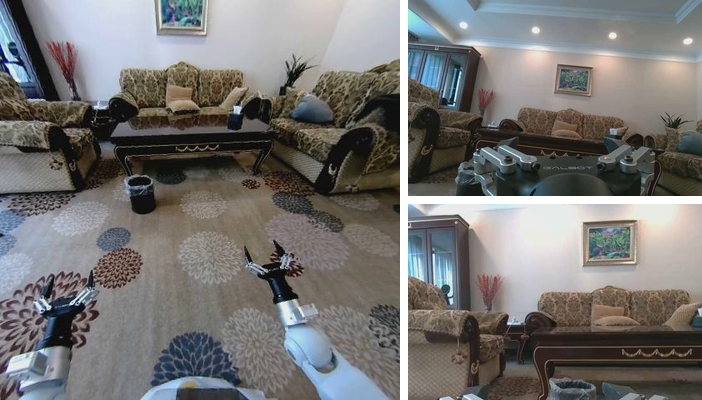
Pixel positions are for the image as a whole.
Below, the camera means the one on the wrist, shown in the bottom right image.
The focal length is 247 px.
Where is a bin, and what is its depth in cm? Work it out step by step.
Position in the image: (572, 392)
Endpoints: (549, 392), (596, 392)
Apparent span = 596 - 549 = 47 px
True span: about 23.1 cm
Depth = focal length * true span / apparent span = 247 * 23.1 / 47 = 121.4 cm
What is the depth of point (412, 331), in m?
1.531
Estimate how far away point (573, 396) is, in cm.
117.9
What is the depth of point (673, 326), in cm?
205.4
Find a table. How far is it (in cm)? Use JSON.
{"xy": [631, 349], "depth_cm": 168.4}
